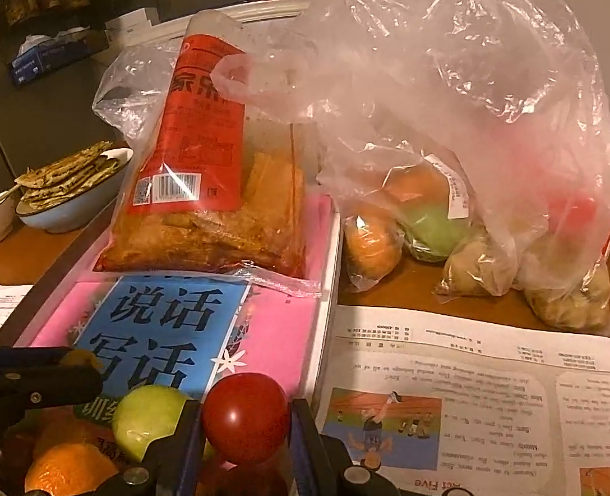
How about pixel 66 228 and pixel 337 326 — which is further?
pixel 66 228

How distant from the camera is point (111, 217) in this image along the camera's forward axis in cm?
28.6

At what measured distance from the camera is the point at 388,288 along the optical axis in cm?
23.4

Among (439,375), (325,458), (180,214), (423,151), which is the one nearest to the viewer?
(325,458)

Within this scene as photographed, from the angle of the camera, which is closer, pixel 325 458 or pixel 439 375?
pixel 325 458

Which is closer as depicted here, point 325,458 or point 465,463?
point 325,458

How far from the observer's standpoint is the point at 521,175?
0.160 m

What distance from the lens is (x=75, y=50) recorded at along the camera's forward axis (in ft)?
2.513

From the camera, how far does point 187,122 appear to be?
0.769 ft

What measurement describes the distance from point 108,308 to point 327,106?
207 mm

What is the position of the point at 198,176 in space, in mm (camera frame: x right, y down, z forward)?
(-71, -51, 226)

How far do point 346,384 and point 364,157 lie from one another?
5.38 inches

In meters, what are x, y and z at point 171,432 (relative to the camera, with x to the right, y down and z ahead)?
(-0.050, 0.070, 0.111)

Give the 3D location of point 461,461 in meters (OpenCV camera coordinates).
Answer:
(0.082, 0.097, 0.133)

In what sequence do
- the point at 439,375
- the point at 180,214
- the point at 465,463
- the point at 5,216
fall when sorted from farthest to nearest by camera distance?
the point at 5,216, the point at 180,214, the point at 439,375, the point at 465,463

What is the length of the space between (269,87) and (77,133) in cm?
112.8

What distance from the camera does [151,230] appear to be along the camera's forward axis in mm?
233

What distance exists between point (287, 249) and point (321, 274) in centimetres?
2.7

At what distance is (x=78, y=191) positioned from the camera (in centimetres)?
36.5

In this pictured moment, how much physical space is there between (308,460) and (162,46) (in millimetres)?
491

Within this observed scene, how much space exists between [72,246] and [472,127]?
1.018 feet

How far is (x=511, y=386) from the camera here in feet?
0.540

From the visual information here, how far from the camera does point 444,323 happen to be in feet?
0.670
